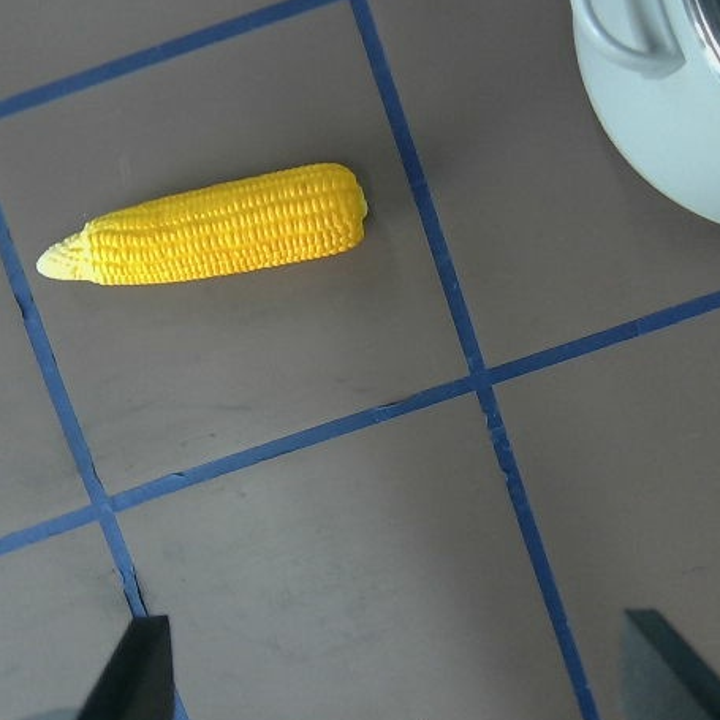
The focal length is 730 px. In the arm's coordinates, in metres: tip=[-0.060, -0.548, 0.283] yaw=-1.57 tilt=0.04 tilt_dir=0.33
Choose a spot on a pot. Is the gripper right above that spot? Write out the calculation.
Pot: at (709, 78)
Going straight down, the gripper lands at: (359, 431)
Gap right in the picture ≈ 0.143 m
Gap up in the picture ≈ 0.166 m
Picture right, in the arm's axes = (cos(yaw), sin(yaw)) = (cos(-1.57), sin(-1.57)) = (0.001, -1.000)
Picture up, in the arm's axes = (-sin(yaw), cos(yaw)) = (1.000, 0.001)
Move = gap right × picture right + gap up × picture up = 0.143 × (0.001, -1.000) + 0.166 × (1.000, 0.001) = (0.166, -0.143) m
Target = tip + move = (-0.060, -0.548) + (0.166, -0.143) = (0.106, -0.691) m
Distance to move = √(0.166² + (-0.143)²) = 0.219 m
Lined up (within 0.02 m)? 0.219 ≥ 0.02, so no
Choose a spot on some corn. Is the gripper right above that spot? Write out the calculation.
Corn: at (293, 214)
Going straight down, the gripper lands at: (359, 431)
Gap right in the picture ≈ -0.035 m
Gap up in the picture ≈ 0.122 m
Picture right, in the arm's axes = (cos(yaw), sin(yaw)) = (cos(-1.57), sin(-1.57)) = (0.001, -1.000)
Picture up, in the arm's axes = (-sin(yaw), cos(yaw)) = (1.000, 0.001)
Move = gap right × picture right + gap up × picture up = -0.035 × (0.001, -1.000) + 0.122 × (1.000, 0.001) = (0.122, 0.035) m
Target = tip + move = (-0.060, -0.548) + (0.122, 0.035) = (0.062, -0.513) m
Distance to move = √(0.122² + 0.035²) = 0.127 m
Lined up (within 0.02 m)? 0.127 ≥ 0.02, so no
